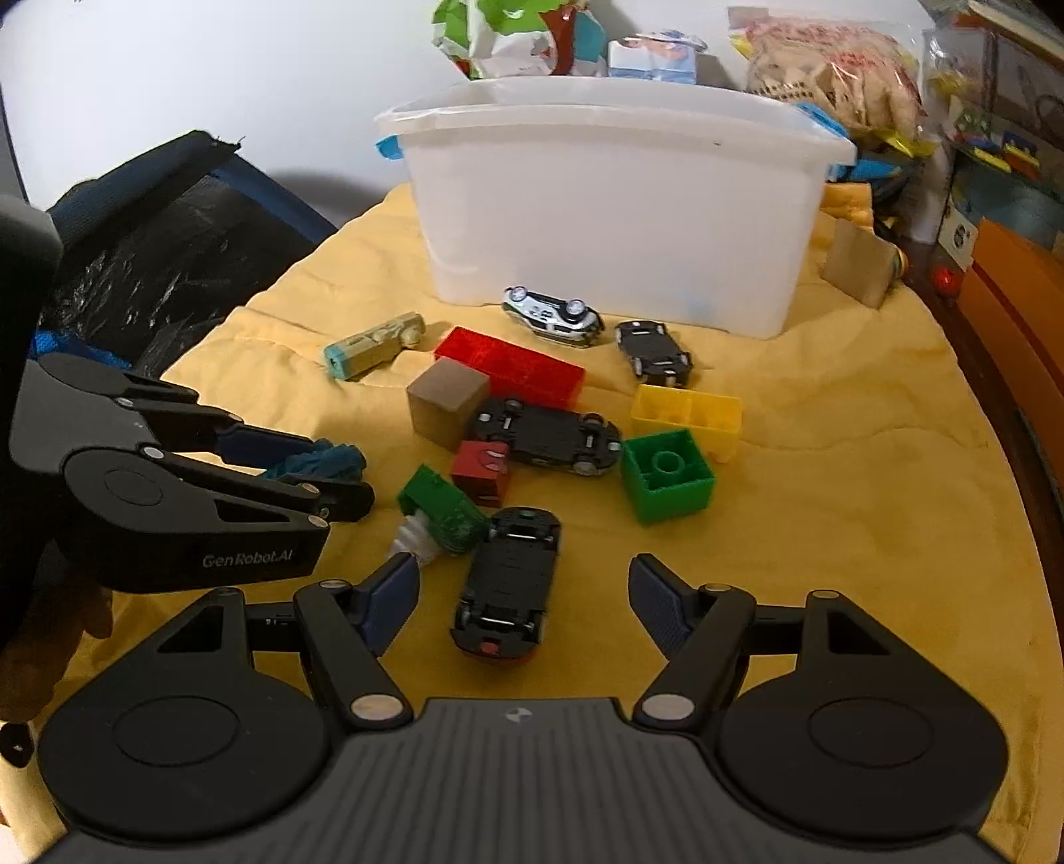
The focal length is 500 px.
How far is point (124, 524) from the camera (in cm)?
8.7
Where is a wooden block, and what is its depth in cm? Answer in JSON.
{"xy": [445, 397], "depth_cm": 22.7}
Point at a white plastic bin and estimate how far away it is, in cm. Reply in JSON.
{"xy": [640, 199], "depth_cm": 24.8}
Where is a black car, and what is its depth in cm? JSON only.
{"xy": [656, 358], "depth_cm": 25.9}
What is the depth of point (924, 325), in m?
0.282
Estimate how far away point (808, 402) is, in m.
0.242
